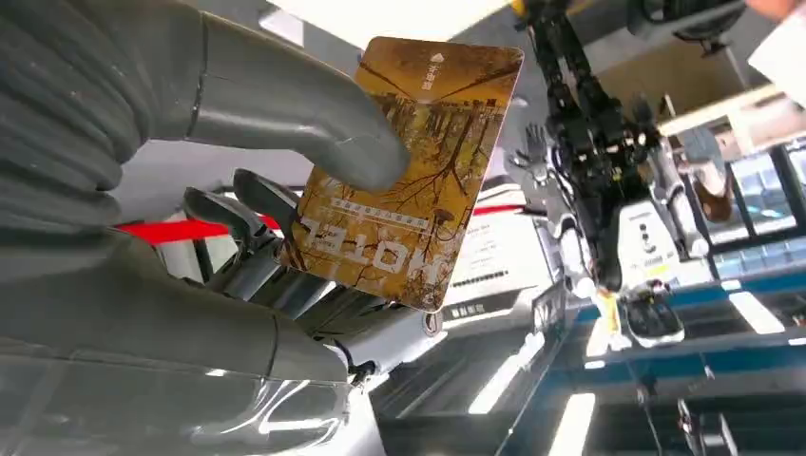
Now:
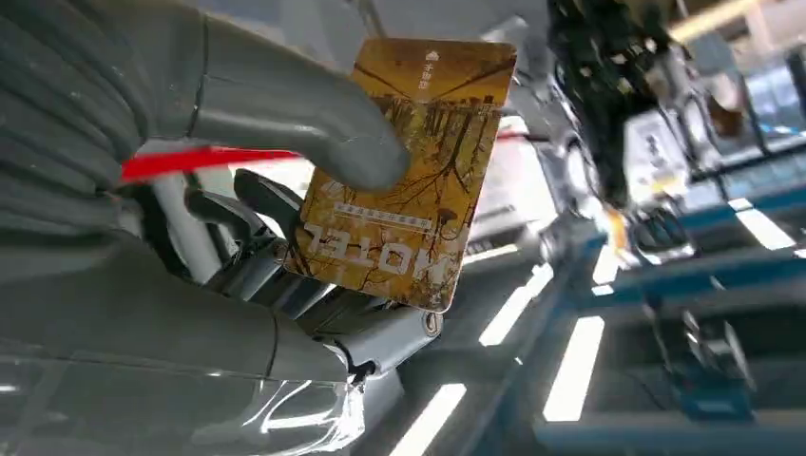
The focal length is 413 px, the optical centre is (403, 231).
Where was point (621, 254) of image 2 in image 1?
[613, 335]
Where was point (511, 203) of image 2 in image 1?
[507, 269]
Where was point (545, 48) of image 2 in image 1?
[543, 133]
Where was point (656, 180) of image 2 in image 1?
[648, 267]
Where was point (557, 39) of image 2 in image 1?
[556, 128]
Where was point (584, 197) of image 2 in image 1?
[578, 278]
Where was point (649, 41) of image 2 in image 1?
[641, 135]
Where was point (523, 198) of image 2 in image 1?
[519, 266]
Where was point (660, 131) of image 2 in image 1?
[651, 219]
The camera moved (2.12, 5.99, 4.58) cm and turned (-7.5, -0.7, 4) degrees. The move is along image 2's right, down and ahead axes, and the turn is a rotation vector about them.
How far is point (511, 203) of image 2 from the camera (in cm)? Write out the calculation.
In image 1: (507, 269)
Lens distortion: small
Without the rotation = (507, 269) rotated by (7.5, 0.7, -4) degrees = (513, 207)
Parallax in y = 207 - 203 = 4 px, too small to triangulate
Depth: about 755.2 cm
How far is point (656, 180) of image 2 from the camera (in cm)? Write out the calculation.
In image 1: (648, 267)
Lens distortion: small
Without the rotation = (648, 267) rotated by (7.5, 0.7, -4) degrees = (655, 195)
Parallax in y = 195 - 180 = 15 px
Pixels from centre = 195 - 231 = -36 px
Depth = (focal length * move down - pixels from centre * move ahead) / parallax = (413 * 5.99 - (-36) * 4.58) / 15 = (2473.87 - (-164.88)) / 15 = 2638.75 / 15 = 175.9 cm
